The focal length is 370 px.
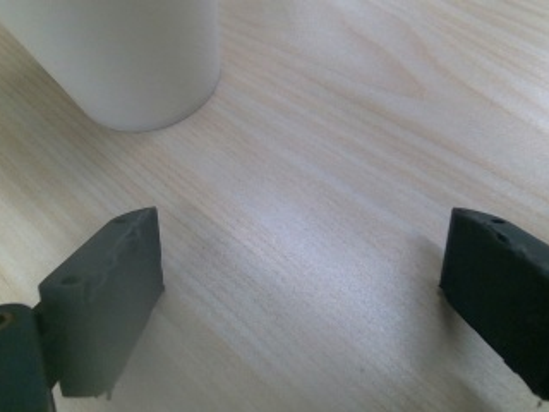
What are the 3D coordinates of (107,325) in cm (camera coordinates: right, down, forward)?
(-2.9, 2.1, 6.5)

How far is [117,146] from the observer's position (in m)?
0.12

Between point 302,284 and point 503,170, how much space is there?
7.5cm

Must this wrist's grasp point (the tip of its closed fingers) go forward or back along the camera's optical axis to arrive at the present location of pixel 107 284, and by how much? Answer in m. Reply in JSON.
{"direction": "back", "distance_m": 0.048}

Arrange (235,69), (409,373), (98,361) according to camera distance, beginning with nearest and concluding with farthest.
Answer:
1. (98,361)
2. (409,373)
3. (235,69)

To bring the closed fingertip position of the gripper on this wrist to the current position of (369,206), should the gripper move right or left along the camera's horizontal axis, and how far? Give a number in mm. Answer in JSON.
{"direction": "right", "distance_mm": 22}

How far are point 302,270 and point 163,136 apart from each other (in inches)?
2.56

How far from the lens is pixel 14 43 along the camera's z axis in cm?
14.5

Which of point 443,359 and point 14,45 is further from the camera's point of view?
point 14,45

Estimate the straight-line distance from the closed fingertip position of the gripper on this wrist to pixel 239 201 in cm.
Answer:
2.0

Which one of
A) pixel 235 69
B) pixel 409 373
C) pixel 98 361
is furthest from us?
pixel 235 69

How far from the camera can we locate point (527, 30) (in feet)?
0.48

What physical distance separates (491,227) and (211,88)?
3.87 inches

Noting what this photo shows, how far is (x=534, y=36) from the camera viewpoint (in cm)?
14.6

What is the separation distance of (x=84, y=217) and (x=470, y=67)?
0.14 meters

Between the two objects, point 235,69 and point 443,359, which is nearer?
point 443,359

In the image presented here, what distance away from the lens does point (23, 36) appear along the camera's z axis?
0.09 meters

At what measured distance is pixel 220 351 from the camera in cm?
9.8

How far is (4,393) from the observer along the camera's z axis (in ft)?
0.14

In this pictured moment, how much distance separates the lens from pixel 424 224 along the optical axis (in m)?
0.11

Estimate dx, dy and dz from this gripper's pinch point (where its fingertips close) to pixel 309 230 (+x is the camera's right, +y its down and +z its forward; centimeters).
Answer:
(0.3, 0.1, 0.0)

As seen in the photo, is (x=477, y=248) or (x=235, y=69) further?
(x=235, y=69)

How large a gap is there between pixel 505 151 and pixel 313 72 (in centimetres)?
7.1

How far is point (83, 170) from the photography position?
4.76 inches

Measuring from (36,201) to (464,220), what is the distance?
122mm

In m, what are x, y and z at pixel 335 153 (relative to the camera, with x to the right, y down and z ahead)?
(0.020, -0.017, 0.123)

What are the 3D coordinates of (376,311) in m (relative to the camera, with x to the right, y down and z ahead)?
(0.028, 0.029, 0.102)
